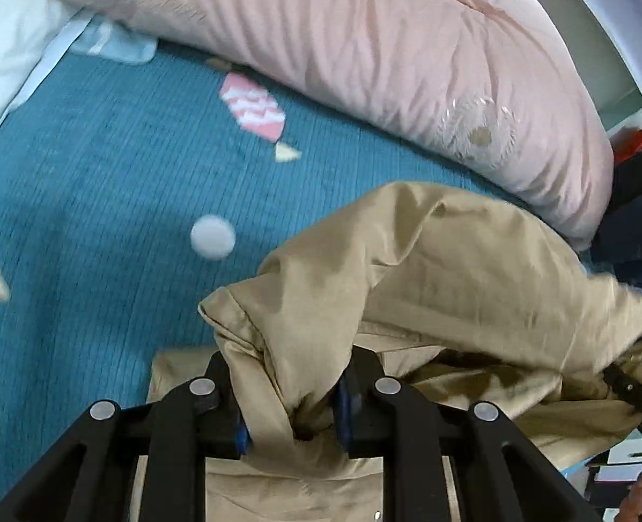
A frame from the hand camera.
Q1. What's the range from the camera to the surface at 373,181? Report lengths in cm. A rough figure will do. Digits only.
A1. 39

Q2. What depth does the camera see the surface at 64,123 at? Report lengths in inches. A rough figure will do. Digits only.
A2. 9

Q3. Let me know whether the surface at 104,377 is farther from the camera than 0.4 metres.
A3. No

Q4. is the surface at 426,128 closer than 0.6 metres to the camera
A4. Yes

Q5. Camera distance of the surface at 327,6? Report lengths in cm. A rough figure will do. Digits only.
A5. 26

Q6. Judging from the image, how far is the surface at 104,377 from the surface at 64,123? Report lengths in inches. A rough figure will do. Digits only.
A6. 10

